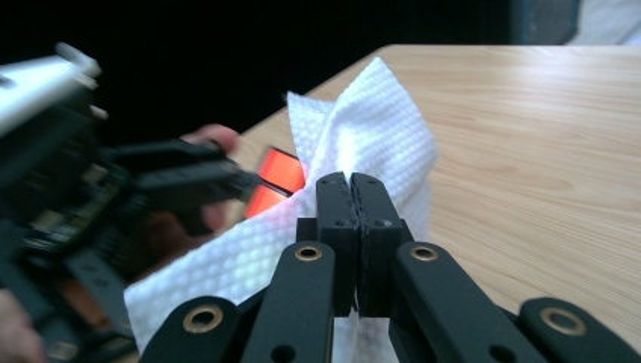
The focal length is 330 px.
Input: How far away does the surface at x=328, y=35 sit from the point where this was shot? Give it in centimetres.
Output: That's 111.3cm.
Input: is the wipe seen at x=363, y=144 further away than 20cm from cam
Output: no
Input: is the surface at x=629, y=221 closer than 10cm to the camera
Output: no
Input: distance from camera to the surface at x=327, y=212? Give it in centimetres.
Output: About 8.3cm from the camera.
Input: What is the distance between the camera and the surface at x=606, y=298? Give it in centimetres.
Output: Close to 18.2cm.
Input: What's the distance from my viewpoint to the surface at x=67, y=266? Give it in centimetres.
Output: The surface at x=67, y=266 sits about 13.3cm away.
